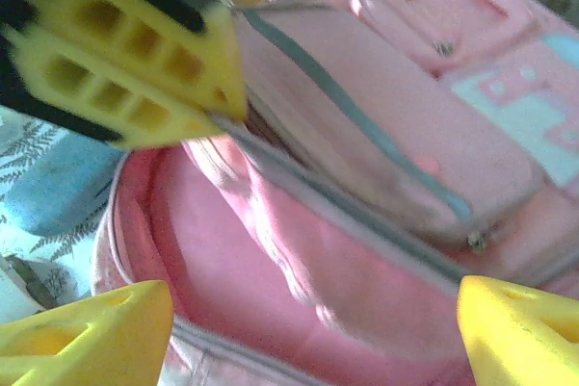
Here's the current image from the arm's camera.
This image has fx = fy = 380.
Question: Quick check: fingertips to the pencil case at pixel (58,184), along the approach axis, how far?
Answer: 0.172 meters

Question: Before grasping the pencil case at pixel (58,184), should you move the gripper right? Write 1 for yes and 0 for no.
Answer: 0

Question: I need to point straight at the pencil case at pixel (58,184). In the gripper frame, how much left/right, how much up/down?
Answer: left 0.187 meters, down 0.065 meters

